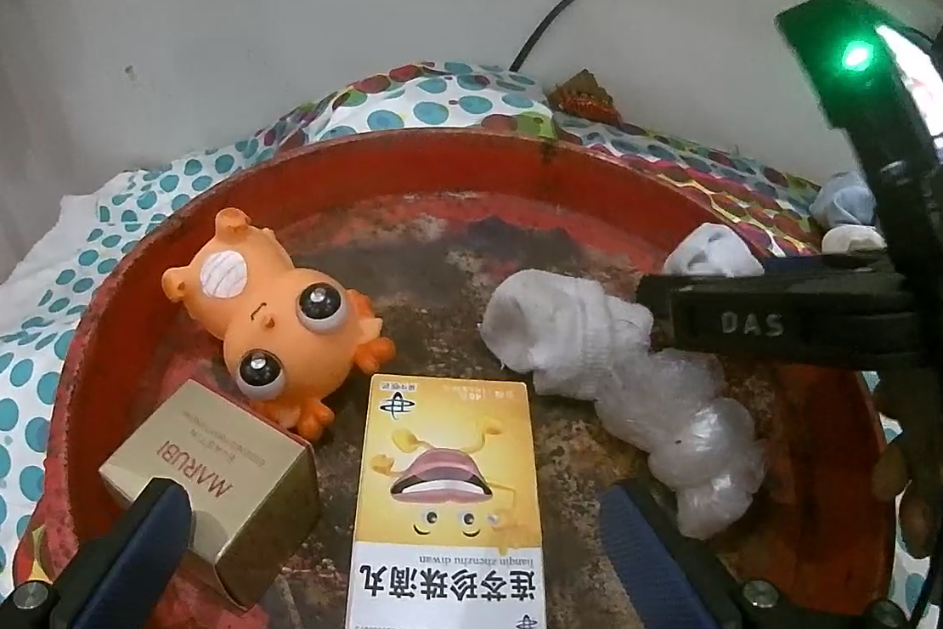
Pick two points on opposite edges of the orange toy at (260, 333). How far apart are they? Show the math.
True span ~ 4.5 cm
Edges: (228, 368), (318, 271)
Span in the image = sqrt((318 - 228)**2 + (368 - 271)**2) = 132 px
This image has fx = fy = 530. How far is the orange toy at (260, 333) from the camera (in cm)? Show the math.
Distance = focal length * true span / span in the image = 530 * 4.5 / 132 = 18.1 cm
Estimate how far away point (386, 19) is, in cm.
41.0
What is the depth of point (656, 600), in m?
0.077
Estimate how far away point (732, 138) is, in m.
0.383
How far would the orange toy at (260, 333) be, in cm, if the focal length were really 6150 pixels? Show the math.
Distance = focal length * true span / span in the image = 6150 * 4.5 / 132 = 209.7 cm
